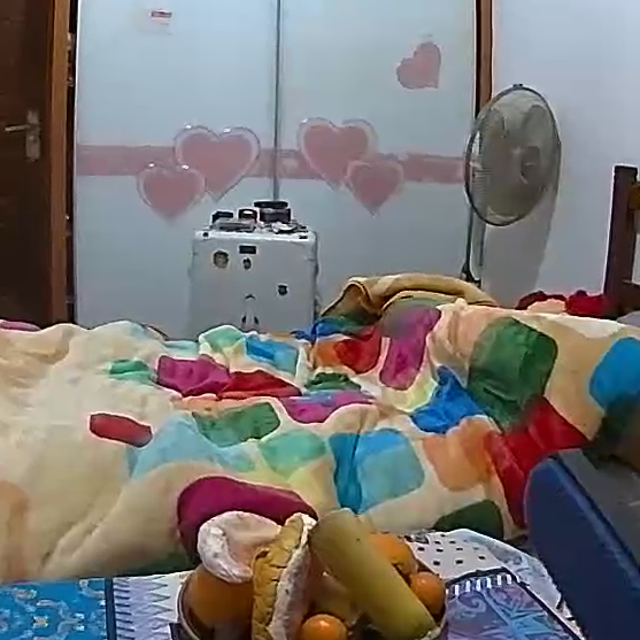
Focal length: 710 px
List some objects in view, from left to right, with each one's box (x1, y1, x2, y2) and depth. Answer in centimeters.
1. white suitcase: [190, 226, 317, 334]; 203.9 cm
2. electric fan: [462, 84, 561, 284]; 197.6 cm

